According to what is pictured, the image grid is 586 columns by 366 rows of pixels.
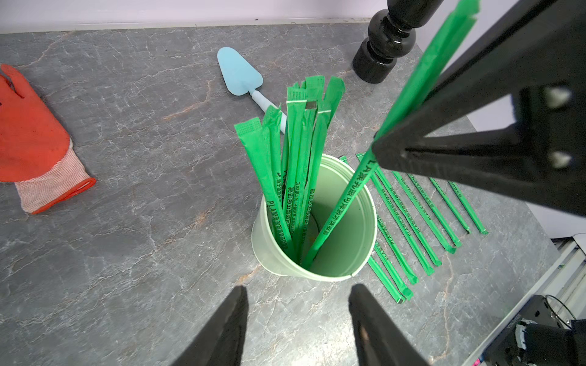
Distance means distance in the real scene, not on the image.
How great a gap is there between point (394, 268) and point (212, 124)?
0.383 m

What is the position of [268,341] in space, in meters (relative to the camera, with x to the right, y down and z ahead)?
(-0.035, 0.195, 0.266)

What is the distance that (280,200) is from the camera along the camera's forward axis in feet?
0.549

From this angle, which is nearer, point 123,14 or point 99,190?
point 99,190

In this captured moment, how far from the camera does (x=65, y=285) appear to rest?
23.5 cm

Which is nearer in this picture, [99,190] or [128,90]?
[99,190]

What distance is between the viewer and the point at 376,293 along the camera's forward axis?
322mm

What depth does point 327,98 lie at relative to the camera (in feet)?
0.480

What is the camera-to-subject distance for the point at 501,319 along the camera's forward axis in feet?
1.198

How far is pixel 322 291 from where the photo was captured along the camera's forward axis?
30.3 centimetres

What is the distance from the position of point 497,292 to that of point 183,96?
660 millimetres

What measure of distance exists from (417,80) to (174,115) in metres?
0.363

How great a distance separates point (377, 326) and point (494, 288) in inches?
19.19

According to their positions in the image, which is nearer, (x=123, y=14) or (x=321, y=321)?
(x=321, y=321)

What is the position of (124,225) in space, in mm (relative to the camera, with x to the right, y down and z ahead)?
(-224, 56, 269)

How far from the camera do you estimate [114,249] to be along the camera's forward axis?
257 millimetres

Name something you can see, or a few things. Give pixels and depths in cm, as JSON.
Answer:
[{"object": "light blue trowel", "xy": [240, 74], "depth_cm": 39.5}, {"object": "single straw", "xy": [346, 196], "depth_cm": 13.9}]

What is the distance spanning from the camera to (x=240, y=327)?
0.084 metres
